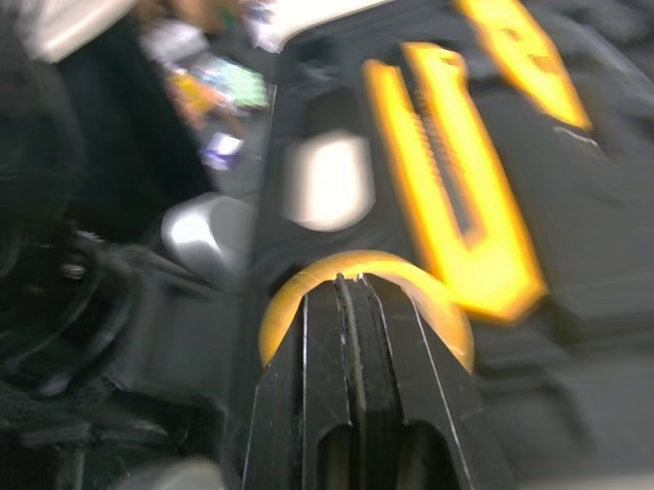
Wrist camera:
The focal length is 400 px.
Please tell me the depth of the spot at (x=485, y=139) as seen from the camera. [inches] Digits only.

5.6

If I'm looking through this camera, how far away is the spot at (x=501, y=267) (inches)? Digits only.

4.3

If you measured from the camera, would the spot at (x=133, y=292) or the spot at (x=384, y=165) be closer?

spot at (x=384, y=165)

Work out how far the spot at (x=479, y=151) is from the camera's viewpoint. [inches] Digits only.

5.3

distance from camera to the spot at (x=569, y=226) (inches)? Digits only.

4.3

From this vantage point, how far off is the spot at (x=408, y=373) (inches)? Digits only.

2.5

